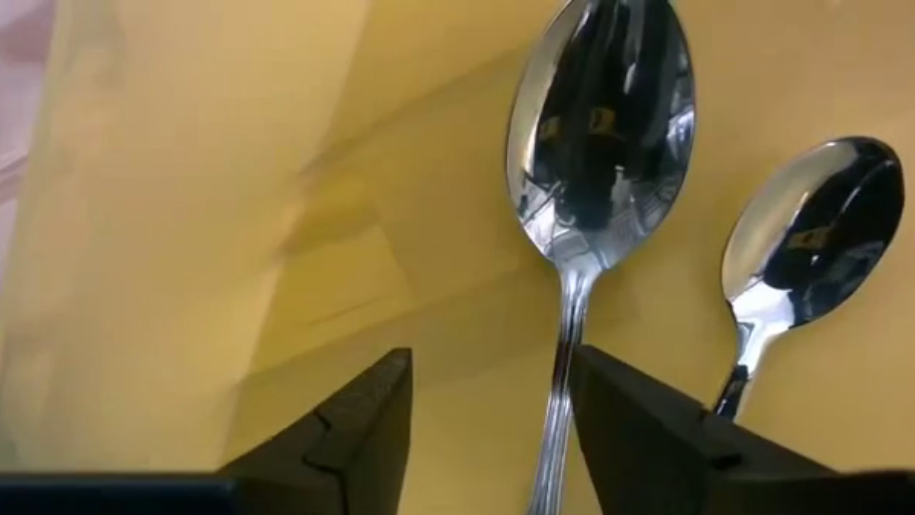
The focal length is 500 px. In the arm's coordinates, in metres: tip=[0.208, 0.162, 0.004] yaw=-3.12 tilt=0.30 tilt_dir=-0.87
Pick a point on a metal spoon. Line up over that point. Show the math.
Metal spoon: pixel (818, 223)
Going straight down, the gripper lands at: (500, 347)
Gap right in the picture ≈ 0.066 m
Gap up in the picture ≈ 0.032 m
Picture right, in the arm's axes = (cos(yaw), sin(yaw)) = (cos(-3.12), sin(-3.12)) = (-1.000, -0.022)
Picture up, in the arm's axes = (-sin(yaw), cos(yaw)) = (0.022, -1.000)
Move = gap right * picture right + gap up * picture up = 0.066 * (-1.000, -0.022) + 0.032 * (0.022, -1.000) = (-0.065, -0.033) m
Target = tip + move = (0.208, 0.162) + (-0.065, -0.033) = (0.143, 0.129) m
Length of the move = sqrt((-0.065)^2 + (-0.033)^2) = 0.073 m
Lined up to begin with (within 0.02 m)? 0.073 >= 0.02, so no
